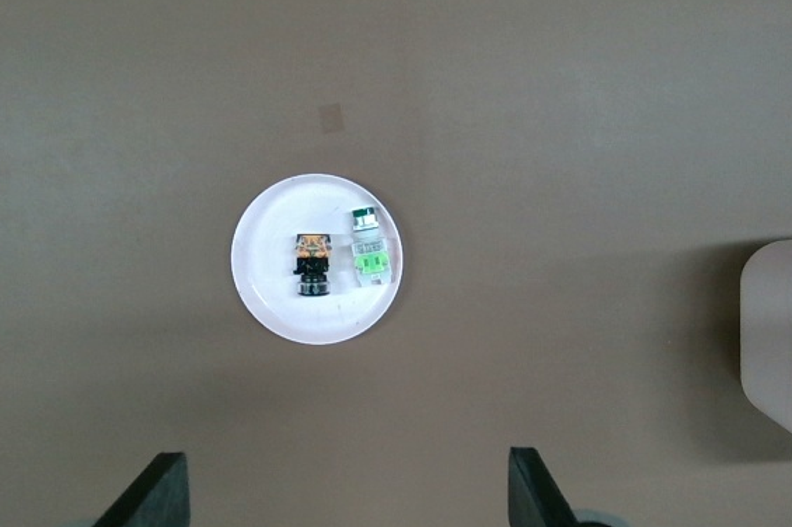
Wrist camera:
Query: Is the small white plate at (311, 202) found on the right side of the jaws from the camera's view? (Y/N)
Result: N.
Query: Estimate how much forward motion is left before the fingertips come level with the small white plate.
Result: 43.6cm.
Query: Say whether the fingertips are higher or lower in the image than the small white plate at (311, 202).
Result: Lower.
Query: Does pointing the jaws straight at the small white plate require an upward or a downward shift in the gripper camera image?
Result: Up.
